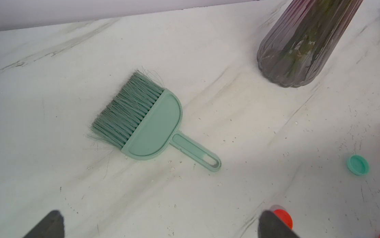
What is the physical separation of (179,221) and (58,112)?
0.795 ft

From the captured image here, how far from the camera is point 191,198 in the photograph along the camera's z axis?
32.7cm

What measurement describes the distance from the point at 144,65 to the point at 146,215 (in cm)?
23.3

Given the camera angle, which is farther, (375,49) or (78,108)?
(375,49)

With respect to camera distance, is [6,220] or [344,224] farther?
[344,224]

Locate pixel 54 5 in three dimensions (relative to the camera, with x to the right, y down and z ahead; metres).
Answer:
(-0.275, -0.215, 0.419)

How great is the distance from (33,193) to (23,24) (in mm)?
341

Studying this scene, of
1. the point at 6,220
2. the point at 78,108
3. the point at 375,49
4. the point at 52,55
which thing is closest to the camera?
the point at 6,220

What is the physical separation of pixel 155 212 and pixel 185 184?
0.053 meters

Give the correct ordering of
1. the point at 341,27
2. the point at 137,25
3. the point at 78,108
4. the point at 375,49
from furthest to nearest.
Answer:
the point at 375,49 > the point at 137,25 > the point at 78,108 > the point at 341,27

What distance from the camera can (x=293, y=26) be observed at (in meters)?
0.337

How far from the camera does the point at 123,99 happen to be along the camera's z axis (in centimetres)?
36.3

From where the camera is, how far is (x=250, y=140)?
0.371 metres

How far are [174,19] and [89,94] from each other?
22.7 centimetres

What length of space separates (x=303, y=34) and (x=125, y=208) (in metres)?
0.333

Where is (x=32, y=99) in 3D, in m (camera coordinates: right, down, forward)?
(-0.265, -0.030, 0.357)

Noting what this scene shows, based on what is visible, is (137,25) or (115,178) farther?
(137,25)

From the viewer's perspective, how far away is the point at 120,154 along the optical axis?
1.110 feet

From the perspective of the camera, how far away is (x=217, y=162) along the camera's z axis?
0.350 m

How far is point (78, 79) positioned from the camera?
0.382 metres

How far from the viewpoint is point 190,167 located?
34.3cm

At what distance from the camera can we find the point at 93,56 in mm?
405

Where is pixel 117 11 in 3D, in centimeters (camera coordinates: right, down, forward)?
(-15.8, -21.8, 46.4)
